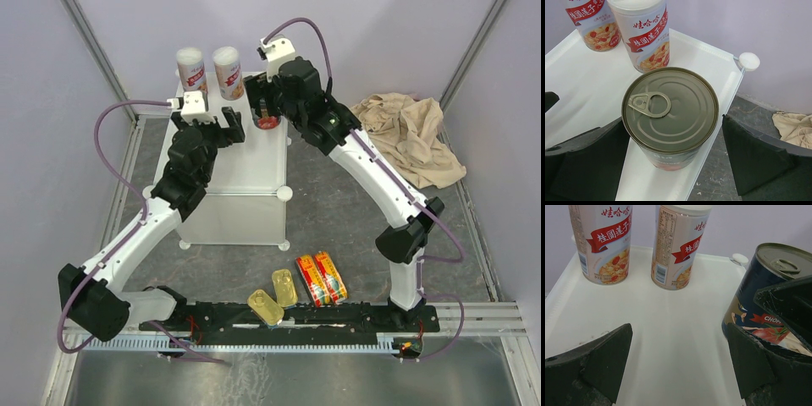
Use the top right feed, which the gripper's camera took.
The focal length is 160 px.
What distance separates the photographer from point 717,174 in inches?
19.14

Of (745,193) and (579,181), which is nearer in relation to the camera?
(579,181)

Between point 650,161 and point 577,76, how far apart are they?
0.181 m

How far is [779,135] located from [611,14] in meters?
0.588

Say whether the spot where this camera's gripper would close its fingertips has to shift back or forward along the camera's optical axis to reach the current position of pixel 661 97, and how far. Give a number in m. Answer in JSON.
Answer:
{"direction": "back", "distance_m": 0.022}

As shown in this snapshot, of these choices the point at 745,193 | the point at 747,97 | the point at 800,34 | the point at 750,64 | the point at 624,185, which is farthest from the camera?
the point at 747,97

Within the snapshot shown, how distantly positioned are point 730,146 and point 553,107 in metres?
0.250

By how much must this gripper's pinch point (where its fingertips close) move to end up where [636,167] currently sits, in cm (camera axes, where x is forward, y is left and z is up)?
(5.7, 5.1, -6.8)

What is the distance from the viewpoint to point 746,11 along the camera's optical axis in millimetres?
351

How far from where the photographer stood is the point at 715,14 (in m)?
0.390

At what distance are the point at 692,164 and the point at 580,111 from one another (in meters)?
0.177

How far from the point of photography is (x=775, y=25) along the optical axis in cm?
34.6

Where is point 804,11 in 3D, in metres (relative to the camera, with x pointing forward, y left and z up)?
(0.303, -0.237, 0.168)

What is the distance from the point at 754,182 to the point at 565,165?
0.297ft

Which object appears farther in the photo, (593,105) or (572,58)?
(572,58)

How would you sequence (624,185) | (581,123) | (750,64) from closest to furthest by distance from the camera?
(624,185)
(581,123)
(750,64)

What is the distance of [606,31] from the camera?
25.0cm

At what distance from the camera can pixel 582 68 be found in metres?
0.267

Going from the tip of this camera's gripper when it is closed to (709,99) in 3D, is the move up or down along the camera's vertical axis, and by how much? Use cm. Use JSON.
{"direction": "up", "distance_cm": 1.8}

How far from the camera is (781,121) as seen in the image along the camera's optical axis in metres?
0.549

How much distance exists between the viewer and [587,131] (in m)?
0.225

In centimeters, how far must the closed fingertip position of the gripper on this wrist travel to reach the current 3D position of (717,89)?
12.7

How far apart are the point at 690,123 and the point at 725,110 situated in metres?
0.134

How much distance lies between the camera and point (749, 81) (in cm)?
52.1

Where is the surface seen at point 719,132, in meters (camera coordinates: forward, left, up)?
(0.540, -0.135, -0.104)

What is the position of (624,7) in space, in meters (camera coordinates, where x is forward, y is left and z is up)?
(0.161, 0.054, 0.093)

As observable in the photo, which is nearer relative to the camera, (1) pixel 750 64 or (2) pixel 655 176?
(2) pixel 655 176
